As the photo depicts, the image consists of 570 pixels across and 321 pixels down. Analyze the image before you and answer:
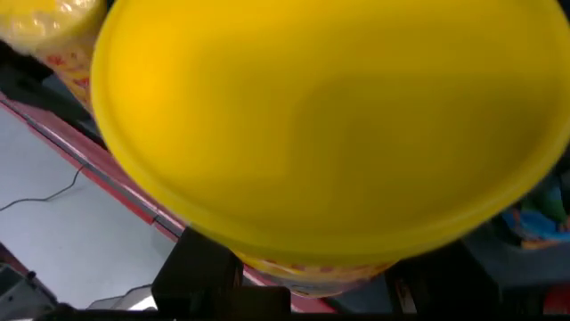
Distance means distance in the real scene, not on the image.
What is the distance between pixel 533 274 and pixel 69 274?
1440 mm

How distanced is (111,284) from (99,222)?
0.268 meters

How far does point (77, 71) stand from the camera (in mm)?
184

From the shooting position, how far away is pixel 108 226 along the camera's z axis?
1.233m

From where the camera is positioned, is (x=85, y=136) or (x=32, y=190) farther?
(x=32, y=190)

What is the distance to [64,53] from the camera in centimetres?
17.1

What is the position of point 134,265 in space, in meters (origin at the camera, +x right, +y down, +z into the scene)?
(-0.598, 0.416, 1.174)

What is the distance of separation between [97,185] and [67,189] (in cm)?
14.3

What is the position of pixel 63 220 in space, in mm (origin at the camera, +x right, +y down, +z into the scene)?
(-943, 252, 1250)

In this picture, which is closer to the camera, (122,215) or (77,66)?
(77,66)

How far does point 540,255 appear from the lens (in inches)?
11.81

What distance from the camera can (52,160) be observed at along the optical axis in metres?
1.363

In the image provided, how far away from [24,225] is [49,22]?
1.500 metres

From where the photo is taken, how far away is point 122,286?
3.755ft

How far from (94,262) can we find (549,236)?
1.402 metres

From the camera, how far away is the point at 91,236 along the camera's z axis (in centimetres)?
121.9

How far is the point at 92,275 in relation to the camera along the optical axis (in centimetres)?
115.9

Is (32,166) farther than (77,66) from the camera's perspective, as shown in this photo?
Yes

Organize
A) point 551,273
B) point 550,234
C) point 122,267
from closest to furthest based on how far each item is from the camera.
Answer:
1. point 550,234
2. point 551,273
3. point 122,267

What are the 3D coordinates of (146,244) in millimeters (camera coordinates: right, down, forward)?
(-563, 341, 1201)

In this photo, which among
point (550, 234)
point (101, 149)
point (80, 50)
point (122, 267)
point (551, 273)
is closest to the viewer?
point (80, 50)

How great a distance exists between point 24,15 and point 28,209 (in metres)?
1.513

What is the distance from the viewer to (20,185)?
1.330 m
